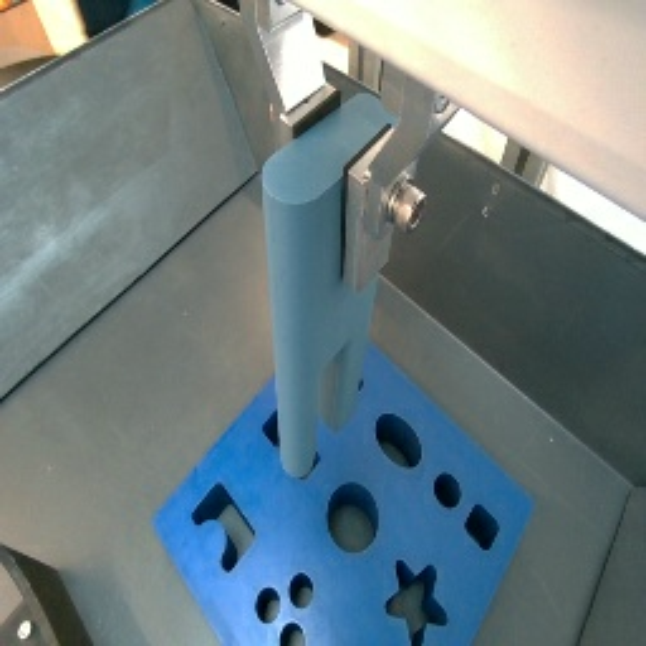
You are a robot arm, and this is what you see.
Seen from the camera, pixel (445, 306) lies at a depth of 0.454 m.
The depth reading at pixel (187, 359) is 0.453 m.
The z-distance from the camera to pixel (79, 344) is 0.466 m.
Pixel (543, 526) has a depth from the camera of 0.365 m.
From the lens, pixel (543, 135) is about 0.066 m away.
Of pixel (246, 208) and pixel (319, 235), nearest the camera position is pixel (319, 235).
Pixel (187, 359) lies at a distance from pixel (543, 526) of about 0.387 m.
